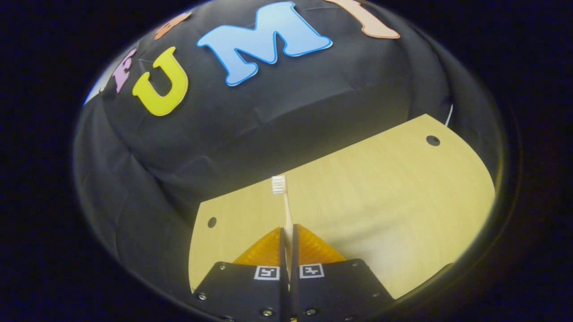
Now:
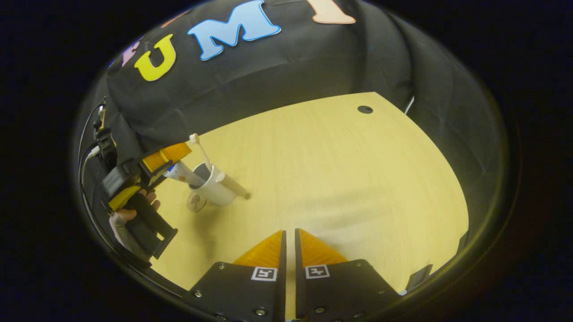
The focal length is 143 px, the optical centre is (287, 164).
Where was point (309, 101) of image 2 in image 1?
[374, 135]
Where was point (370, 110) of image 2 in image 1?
[437, 141]
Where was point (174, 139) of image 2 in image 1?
[206, 189]
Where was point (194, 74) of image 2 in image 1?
[220, 106]
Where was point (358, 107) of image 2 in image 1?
[426, 138]
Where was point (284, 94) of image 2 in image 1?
[348, 130]
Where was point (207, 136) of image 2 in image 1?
[257, 190]
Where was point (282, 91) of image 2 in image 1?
[346, 127]
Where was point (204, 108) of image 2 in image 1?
[244, 154]
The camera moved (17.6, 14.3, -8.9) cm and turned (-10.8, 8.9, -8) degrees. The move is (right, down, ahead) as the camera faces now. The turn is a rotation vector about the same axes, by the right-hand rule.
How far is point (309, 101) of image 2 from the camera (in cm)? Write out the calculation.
In image 1: (374, 135)
Lens distortion: too large to triangulate
Depth by eye: about 55.7 cm
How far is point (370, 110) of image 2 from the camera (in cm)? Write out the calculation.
In image 1: (437, 141)
Lens distortion: too large to triangulate
Depth by eye: about 42.7 cm
